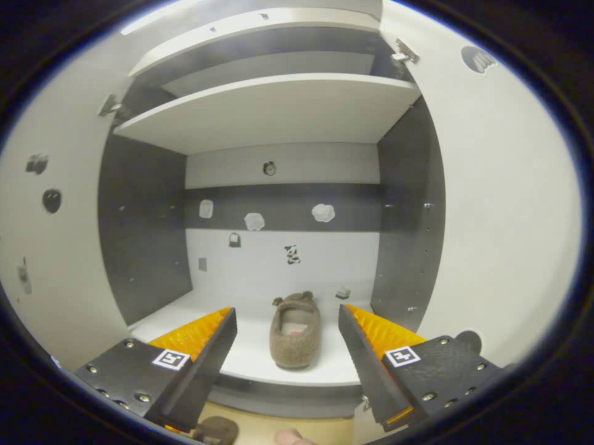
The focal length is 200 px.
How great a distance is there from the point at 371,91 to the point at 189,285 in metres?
0.678

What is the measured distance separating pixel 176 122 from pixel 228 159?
0.687 feet

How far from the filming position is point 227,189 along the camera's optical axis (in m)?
0.481

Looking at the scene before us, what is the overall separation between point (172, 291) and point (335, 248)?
449 millimetres

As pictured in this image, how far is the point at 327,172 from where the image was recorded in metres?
0.453

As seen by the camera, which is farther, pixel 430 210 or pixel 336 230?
pixel 336 230

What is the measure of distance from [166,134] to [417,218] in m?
0.484

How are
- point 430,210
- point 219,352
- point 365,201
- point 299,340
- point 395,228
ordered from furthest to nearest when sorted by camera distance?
point 365,201
point 395,228
point 299,340
point 430,210
point 219,352

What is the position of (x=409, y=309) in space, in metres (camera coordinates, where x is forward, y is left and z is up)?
(0.218, -0.158, -0.135)

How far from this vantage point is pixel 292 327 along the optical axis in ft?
1.037

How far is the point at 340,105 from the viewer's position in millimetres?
264

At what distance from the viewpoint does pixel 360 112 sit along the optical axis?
0.280 m

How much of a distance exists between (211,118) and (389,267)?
1.525 ft

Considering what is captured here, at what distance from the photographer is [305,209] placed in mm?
467

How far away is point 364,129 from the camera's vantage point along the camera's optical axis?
353 mm

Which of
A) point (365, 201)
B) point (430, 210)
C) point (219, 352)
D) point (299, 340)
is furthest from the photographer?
point (365, 201)

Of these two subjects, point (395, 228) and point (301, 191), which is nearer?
point (395, 228)

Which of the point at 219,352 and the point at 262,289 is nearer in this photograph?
the point at 219,352

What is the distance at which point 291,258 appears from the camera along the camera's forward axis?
480 mm

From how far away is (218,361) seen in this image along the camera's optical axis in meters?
0.081

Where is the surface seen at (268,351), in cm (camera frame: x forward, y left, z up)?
(27.9, 4.7, -26.1)

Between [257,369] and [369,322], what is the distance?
0.816ft

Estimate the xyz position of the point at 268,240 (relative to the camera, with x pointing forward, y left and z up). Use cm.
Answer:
(48.3, 6.9, -5.1)
